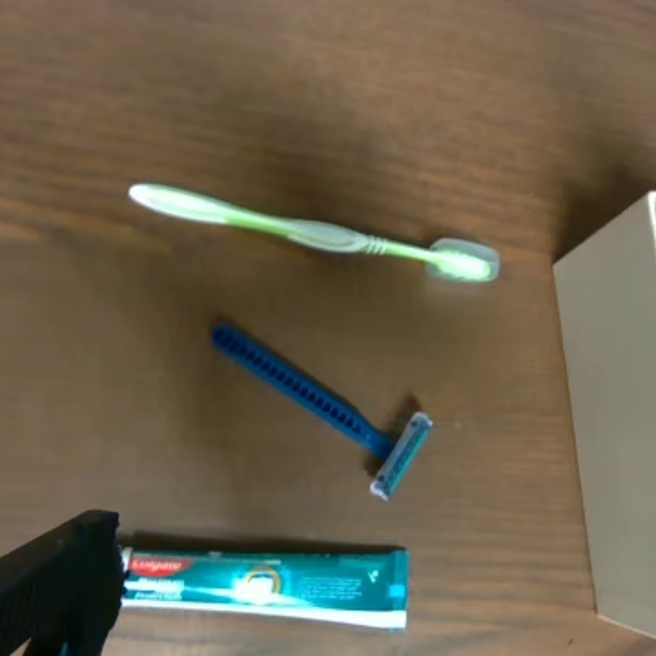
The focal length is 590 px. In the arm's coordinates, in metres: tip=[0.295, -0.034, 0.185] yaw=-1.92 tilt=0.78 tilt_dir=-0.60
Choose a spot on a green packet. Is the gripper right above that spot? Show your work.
Green packet: at (345, 589)
Where the gripper would land: (288, 517)
Offset right in the picture ~ 0.026 m
Offset up in the picture ~ -0.030 m
Picture right, in the arm's axes = (cos(yaw), sin(yaw)) = (cos(-1.92), sin(-1.92)) = (-0.342, -0.940)
Picture up, in the arm's axes = (-sin(yaw), cos(yaw)) = (0.940, -0.342)
Move = offset right * picture right + offset up * picture up = 0.026 * (-0.342, -0.940) + (-0.030) * (0.940, -0.342) = (-0.037, -0.014) m
Goal = tip + move = (0.295, -0.034) + (-0.037, -0.014) = (0.258, -0.048) m
Distance to move = sqrt((-0.037)**2 + (-0.014)**2) = 0.040 m
Lined up (within 0.02 m)? 0.040 >= 0.02, so no
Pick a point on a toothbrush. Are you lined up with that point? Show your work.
Toothbrush: at (463, 261)
Where the gripper would land: (288, 517)
Offset right in the picture ~ 0.080 m
Offset up in the picture ~ 0.128 m
Picture right, in the arm's axes = (cos(yaw), sin(yaw)) = (cos(-1.92), sin(-1.92)) = (-0.342, -0.940)
Picture up, in the arm's axes = (-sin(yaw), cos(yaw)) = (0.940, -0.342)
Move = offset right * picture right + offset up * picture up = 0.080 * (-0.342, -0.940) + 0.128 * (0.940, -0.342) = (0.093, -0.119) m
Goal = tip + move = (0.295, -0.034) + (0.093, -0.119) = (0.388, -0.153) m
Distance to move = sqrt(0.093**2 + (-0.119)**2) = 0.151 m
Lined up (within 0.02 m)? 0.151 >= 0.02, so no
